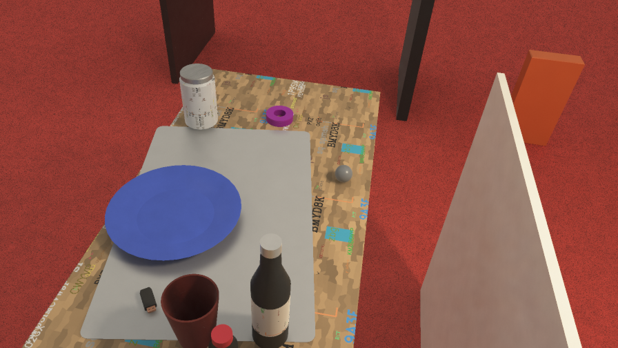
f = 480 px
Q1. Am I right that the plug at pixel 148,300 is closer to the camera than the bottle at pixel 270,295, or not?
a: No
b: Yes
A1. a

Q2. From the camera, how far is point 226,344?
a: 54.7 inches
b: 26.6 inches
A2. b

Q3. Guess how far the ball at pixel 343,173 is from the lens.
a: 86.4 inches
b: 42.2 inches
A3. b

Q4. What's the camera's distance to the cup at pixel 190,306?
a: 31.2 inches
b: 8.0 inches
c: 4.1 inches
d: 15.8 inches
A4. a

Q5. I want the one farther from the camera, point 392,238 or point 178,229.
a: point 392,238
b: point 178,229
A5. a

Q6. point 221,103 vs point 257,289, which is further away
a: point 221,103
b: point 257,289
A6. a

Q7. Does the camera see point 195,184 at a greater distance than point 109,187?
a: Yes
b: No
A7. b

